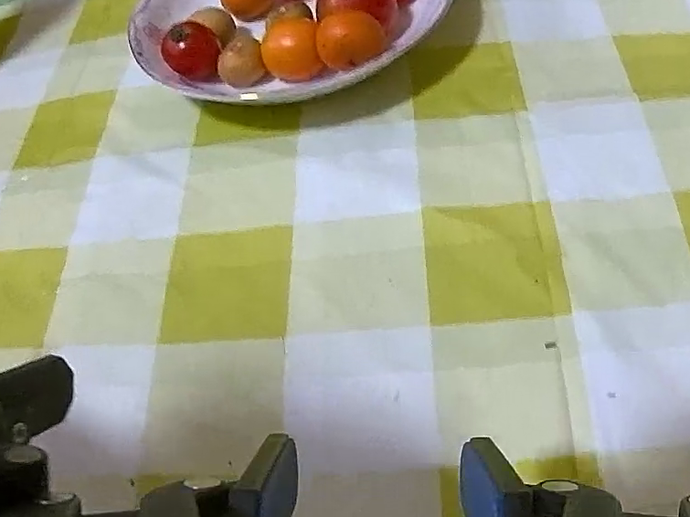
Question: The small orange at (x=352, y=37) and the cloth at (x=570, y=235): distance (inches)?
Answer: approximately 5.2in

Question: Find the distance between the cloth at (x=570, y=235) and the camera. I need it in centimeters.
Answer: approximately 27.7cm

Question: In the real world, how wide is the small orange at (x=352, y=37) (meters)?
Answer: approximately 0.032m

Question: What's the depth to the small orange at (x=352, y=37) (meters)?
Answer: approximately 0.297m

